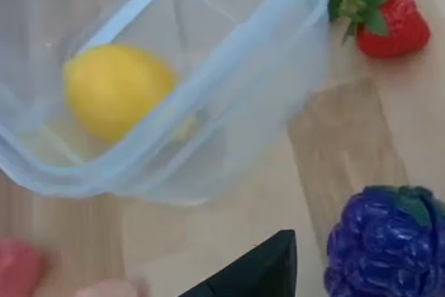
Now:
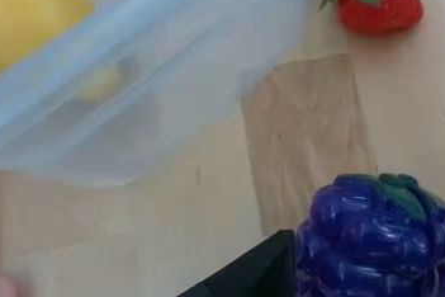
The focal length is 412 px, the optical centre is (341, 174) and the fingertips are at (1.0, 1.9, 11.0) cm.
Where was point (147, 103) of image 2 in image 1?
[218, 138]
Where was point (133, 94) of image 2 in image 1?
[208, 132]
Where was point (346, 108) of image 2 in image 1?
[374, 123]
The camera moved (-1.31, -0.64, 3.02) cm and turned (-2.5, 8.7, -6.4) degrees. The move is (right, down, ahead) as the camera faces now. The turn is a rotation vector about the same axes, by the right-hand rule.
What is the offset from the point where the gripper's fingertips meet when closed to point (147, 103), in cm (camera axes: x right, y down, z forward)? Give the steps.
Match in image 1: (218, 138)
Lens distortion: small
With the camera's turn undone = (218, 138) rotated by (2.5, -8.7, 6.4) degrees = (152, 99)
Shift in x = 152 - 147 = 5 px, too small to triangulate
Depth ≈ 10.8 cm
Right of the camera = (x - centre x) · depth / focal length = (147 - 341) · 10.8 / 412 = -5.1 cm
Down from the camera = (y - centre y) · depth / focal length = (103 - 174) · 10.8 / 412 = -1.9 cm
Offset = (right, down, depth) - fingertips = (-5.1, -1.9, 10.8) - (1.0, 1.9, 11.0) = (-6.1, -3.8, -0.2) cm
Would the fingertips close on that exact spot? no
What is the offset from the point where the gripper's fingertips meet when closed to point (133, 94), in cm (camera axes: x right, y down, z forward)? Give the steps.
Match in image 1: (208, 132)
Lens distortion: small
With the camera's turn undone = (208, 132) rotated by (2.5, -8.7, 6.4) degrees = (141, 91)
Shift in x = 141 - 133 = 8 px, too small to triangulate
Depth ≈ 9.3 cm
Right of the camera = (x - centre x) · depth / focal length = (133 - 341) · 9.3 / 412 = -4.7 cm
Down from the camera = (y - centre y) · depth / focal length = (94 - 174) · 9.3 / 412 = -1.8 cm
Offset = (right, down, depth) - fingertips = (-4.7, -1.8, 9.3) - (1.0, 1.9, 11.0) = (-5.7, -3.7, -1.7) cm
Would the fingertips close on that exact spot? no
